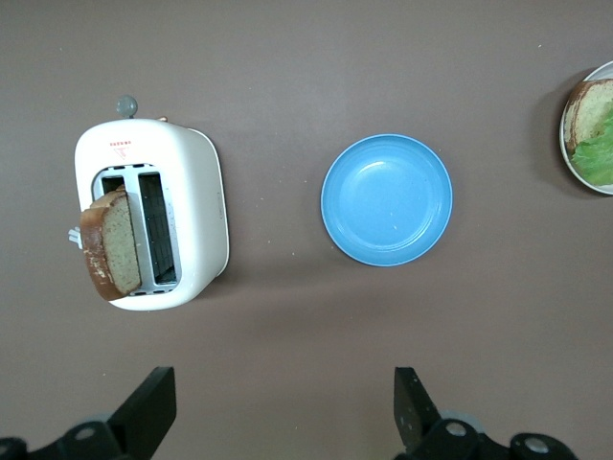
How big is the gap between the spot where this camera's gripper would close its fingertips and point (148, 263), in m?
0.32

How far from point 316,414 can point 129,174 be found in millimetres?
489

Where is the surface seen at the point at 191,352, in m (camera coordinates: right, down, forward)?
(-0.198, 0.198, 0.618)

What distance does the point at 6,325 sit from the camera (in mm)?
608

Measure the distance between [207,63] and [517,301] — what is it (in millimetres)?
617

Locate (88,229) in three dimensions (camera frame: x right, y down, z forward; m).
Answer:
(-0.210, -0.004, 0.350)

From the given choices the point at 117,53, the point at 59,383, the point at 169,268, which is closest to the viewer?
the point at 169,268

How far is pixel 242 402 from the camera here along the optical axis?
63.4cm

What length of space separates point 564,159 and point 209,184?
531mm

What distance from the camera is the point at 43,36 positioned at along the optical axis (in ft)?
1.76

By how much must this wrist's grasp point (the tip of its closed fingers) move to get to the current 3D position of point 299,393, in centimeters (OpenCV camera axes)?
(-0.7, 21.0, 46.8)

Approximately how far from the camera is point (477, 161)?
22.56 inches

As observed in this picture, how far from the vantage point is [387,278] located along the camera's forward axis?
0.60 m

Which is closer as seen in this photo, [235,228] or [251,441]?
[235,228]

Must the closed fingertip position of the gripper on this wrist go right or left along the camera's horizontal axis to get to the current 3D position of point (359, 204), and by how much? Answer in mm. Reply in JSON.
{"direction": "right", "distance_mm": 88}

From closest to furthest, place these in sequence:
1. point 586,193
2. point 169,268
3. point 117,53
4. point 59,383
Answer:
1. point 169,268
2. point 117,53
3. point 586,193
4. point 59,383

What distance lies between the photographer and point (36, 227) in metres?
0.58

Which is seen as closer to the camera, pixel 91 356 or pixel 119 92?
pixel 119 92

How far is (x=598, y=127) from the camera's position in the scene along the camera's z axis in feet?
1.74

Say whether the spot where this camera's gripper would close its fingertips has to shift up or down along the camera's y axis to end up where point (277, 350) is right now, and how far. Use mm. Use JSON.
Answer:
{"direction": "down", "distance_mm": 132}

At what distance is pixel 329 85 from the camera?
553 mm

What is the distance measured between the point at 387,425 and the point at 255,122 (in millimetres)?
555

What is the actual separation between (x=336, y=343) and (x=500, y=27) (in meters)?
0.55

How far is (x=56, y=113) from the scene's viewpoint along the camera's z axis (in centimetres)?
55.4

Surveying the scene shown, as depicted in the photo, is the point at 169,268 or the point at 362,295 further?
the point at 362,295

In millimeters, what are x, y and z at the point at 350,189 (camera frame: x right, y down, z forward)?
(62, -69, 571)

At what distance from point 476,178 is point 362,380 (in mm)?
380
